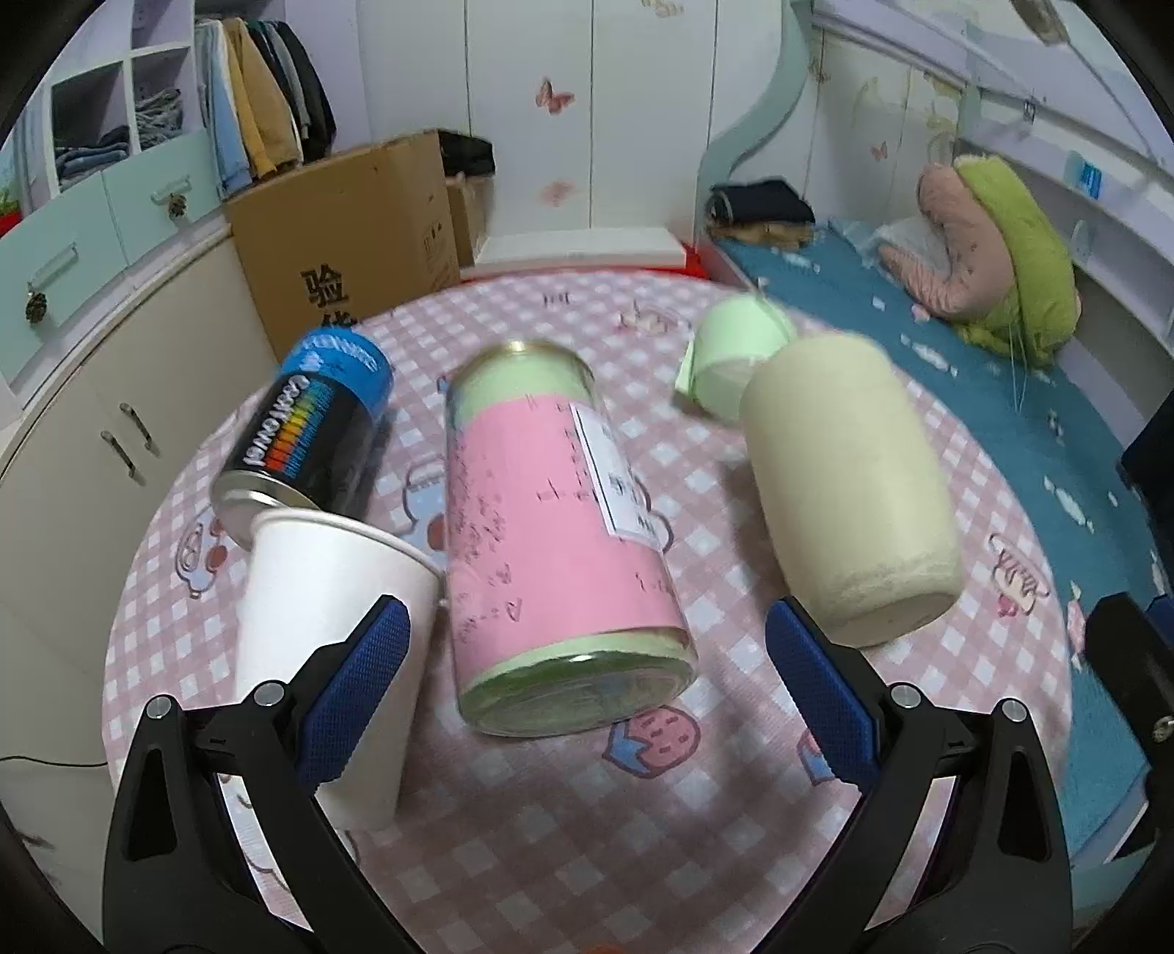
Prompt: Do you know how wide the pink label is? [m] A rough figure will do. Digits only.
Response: 0.06

